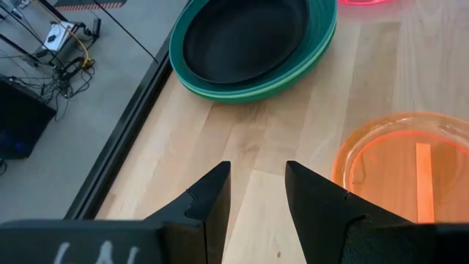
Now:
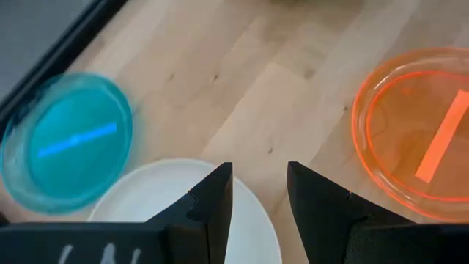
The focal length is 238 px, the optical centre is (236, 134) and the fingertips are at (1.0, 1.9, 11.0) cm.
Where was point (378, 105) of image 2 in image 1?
[355, 178]
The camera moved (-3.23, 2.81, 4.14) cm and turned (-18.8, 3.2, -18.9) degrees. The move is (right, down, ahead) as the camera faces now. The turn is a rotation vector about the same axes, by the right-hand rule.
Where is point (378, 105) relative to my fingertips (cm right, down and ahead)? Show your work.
Match in image 1: (355, 178)
Lens distortion: small
Corrected for the turn = (355, 178) rotated by (18.8, -3.2, 18.9) degrees = (329, 133)
Shift in x = 329 - 378 = -49 px
Pixels from centre = 329 - 236 = 93 px
Depth = (focal length * move right - pixels from centre * move ahead) / shift = (238 * (-3.23) - 93 * 4.14) / (-49) = (-768.74 - 385.02) / (-49) = -1153.76 / (-49) = 23.5 cm
Right of the camera: about 14.2 cm
Down from the camera: about -2.9 cm
Offset = (right, down, depth) - fingertips = (14.2, -2.9, 23.5) - (1.0, 1.9, 11.0) = (13.2, -4.8, 12.5) cm
Between the fingers? no
